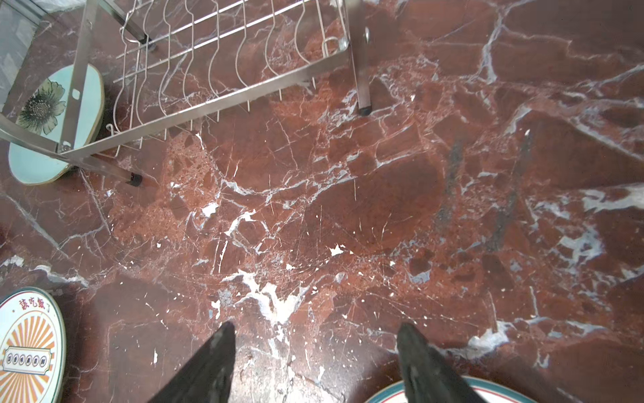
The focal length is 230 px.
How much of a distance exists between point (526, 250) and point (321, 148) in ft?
0.652

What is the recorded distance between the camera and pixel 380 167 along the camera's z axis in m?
0.227

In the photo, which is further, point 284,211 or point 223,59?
point 223,59

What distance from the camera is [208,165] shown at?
28.6 cm

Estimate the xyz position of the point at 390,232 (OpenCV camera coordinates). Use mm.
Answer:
(72, 26, 211)

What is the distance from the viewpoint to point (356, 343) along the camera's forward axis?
198 millimetres

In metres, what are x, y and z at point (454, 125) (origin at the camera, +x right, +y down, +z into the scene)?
(0.135, -0.070, 0.217)

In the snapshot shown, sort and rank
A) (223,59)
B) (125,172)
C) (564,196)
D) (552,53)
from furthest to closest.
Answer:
1. (223,59)
2. (125,172)
3. (552,53)
4. (564,196)

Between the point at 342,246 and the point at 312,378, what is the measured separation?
112 millimetres

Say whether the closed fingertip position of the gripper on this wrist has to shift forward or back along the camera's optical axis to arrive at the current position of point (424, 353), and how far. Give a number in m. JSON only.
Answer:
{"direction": "back", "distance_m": 0.021}

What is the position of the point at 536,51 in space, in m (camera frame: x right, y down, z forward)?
(0.208, -0.132, 0.212)

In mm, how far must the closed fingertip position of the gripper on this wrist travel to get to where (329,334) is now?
127

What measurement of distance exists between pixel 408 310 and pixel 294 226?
0.417 feet

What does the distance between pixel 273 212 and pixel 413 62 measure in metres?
0.213

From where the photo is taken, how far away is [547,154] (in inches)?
7.55

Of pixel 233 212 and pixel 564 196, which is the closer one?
pixel 564 196

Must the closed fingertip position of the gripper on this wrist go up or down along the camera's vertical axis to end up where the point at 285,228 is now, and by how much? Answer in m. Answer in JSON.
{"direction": "up", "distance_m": 0.026}

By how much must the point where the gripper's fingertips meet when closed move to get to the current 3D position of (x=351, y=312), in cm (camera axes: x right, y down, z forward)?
(3.6, 4.2, 11.1)

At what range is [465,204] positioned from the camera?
0.200 metres

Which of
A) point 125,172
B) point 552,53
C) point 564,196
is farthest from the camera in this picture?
point 125,172

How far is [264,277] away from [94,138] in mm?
336

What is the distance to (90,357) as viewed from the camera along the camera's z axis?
0.267 m

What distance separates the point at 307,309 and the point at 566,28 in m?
0.342

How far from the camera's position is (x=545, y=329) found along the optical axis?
168 mm

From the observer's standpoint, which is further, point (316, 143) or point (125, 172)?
point (125, 172)

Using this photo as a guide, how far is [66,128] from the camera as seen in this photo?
0.241 m

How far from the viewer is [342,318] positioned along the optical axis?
206 mm
